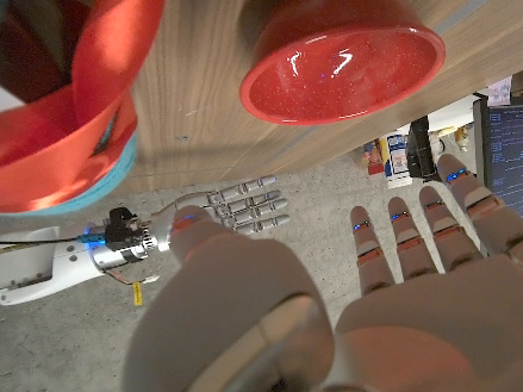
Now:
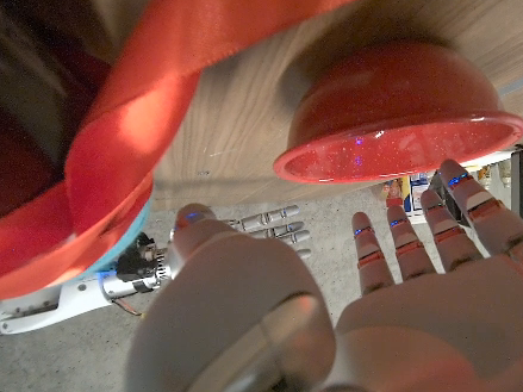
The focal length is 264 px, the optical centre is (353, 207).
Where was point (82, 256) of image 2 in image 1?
[86, 169]
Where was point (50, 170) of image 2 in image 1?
[59, 73]
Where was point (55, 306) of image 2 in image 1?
[49, 277]
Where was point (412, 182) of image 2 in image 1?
[391, 147]
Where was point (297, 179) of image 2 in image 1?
[265, 117]
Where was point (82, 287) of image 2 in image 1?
[73, 258]
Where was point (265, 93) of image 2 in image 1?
[227, 37]
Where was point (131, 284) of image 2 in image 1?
[120, 253]
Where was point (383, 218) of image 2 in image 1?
[366, 186]
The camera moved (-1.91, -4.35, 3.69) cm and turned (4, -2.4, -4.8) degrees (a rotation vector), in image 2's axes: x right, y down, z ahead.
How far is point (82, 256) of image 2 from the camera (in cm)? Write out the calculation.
Same point in image 1: (86, 169)
Lens distortion: small
Corrected for the turn = (86, 169) rotated by (-4, 2.4, 4.8) degrees = (113, 168)
Parallax in y = 168 - 256 = -88 px
Pixels from centre = 168 - 207 = -39 px
Depth = (focal length * move down - pixels from centre * move ahead) / parallax = (264 * (-4.35) - (-39) * 3.69) / (-88) = (-1148.4 - (-143.91)) / (-88) = -1004.49 / (-88) = 11.4 cm
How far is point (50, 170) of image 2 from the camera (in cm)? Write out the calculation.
Same point in image 1: (59, 73)
Lens distortion: small, but non-square pixels can throw off triangulation
Depth ~ 8.4 cm
